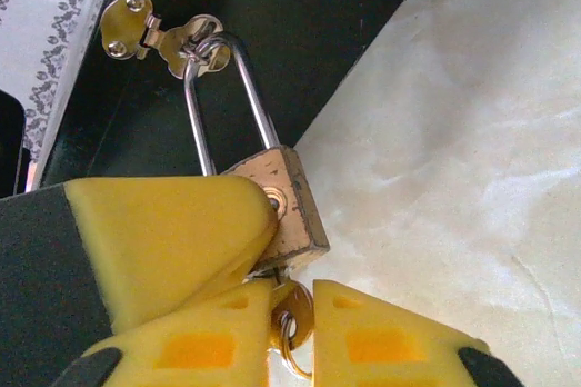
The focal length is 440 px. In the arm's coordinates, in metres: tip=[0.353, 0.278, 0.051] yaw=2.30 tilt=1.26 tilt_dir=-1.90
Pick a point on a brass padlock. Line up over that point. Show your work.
Brass padlock: pixel (300, 242)
Where the gripper would land: (289, 302)
Offset right in the image ~ 0.008 m
Offset up in the image ~ 0.010 m
Image right, in the arm's axes = (cos(yaw), sin(yaw)) = (cos(2.30), sin(2.30)) = (-0.666, 0.746)
Image up, in the arm's axes = (-sin(yaw), cos(yaw)) = (-0.746, -0.666)
Move = offset right * image right + offset up * image up = 0.008 * (-0.666, 0.746) + 0.010 * (-0.746, -0.666) = (-0.013, -0.001) m
New position = tip + move = (0.353, 0.278) + (-0.013, -0.001) = (0.340, 0.277) m
Distance to move = sqrt((-0.013)**2 + (-0.001)**2) = 0.013 m
Lined up before moving (within 0.02 m)? 0.013 < 0.02, so yes
